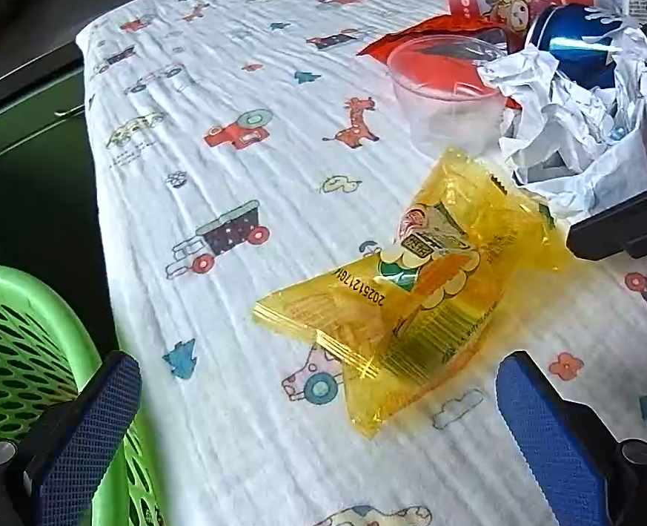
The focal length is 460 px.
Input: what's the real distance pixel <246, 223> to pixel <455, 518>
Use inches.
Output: 6.4 inches
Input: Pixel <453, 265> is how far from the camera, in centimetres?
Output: 13.3 centimetres
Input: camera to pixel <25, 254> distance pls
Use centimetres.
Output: 68.5 centimetres
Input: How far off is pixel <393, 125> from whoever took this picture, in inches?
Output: 10.0 inches
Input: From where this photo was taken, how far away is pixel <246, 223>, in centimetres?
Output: 22.3 centimetres
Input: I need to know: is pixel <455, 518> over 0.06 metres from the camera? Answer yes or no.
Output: yes
